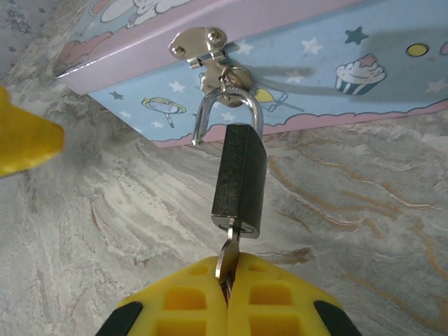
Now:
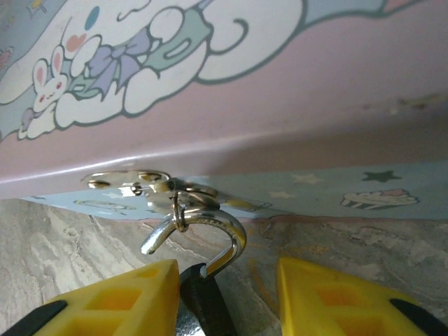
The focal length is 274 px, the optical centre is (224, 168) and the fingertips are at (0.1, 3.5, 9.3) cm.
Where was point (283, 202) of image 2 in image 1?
[296, 91]
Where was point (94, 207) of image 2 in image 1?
[154, 112]
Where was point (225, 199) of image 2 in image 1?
[255, 88]
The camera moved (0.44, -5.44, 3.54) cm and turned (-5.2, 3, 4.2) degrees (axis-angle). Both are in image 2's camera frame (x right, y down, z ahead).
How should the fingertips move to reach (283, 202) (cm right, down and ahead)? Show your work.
Match in image 1: (296, 91)
Lens distortion: small
With the camera's turn undone = (296, 91) rotated by (5.2, -3, -4.2) degrees = (276, 60)
Shift in y = 60 - 202 = -142 px
Pixels from centre = 60 - 168 = -108 px
Depth = (focal length × move down - pixels from centre × move ahead) / shift = (274 × (-5.44) - (-108) × 3.54) / (-142) = (-1490.56 - (-382.32)) / (-142) = -1108.24 / (-142) = 7.8 cm
Right of the camera = (x - centre x) × depth / focal length = (283 - 224) × 7.8 / 274 = 1.7 cm
Down from the camera = (y - centre y) × depth / focal length = (202 - 168) × 7.8 / 274 = 1.0 cm
From the fingertips = (right, down, depth) - fingertips = (1.7, 1.0, 7.8) - (0.1, 3.5, 9.3) = (1.6, -2.5, -1.5) cm
Would the fingertips close on that exact spot? no
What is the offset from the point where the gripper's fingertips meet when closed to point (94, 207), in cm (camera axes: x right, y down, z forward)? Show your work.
Match in image 1: (154, 112)
Lens distortion: small
With the camera's turn undone = (154, 112) rotated by (5.2, -3, -4.2) degrees = (132, 91)
Shift in y = 91 - 207 = -116 px
Pixels from centre = 91 - 168 = -77 px
Depth = (focal length × move down - pixels from centre × move ahead) / shift = (274 × (-5.44) - (-77) × 3.54) / (-116) = (-1490.56 - (-272.58)) / (-116) = -1217.98 / (-116) = 10.5 cm
Right of the camera = (x - centre x) × depth / focal length = (94 - 224) × 10.5 / 274 = -5.0 cm
Down from the camera = (y - centre y) × depth / focal length = (207 - 168) × 10.5 / 274 = 1.5 cm
From the fingertips = (right, down, depth) - fingertips = (-5.0, 1.5, 10.5) - (0.1, 3.5, 9.3) = (-5.1, -2.0, 1.2) cm
Would the fingertips close on that exact spot? no
